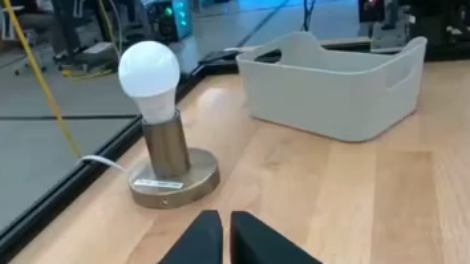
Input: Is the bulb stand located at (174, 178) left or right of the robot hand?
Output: Left!
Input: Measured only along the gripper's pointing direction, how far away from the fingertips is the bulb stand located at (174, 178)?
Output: 0.311 m.
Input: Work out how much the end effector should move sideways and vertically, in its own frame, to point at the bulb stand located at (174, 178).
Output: Left by 0.020 m and down by 0.123 m.
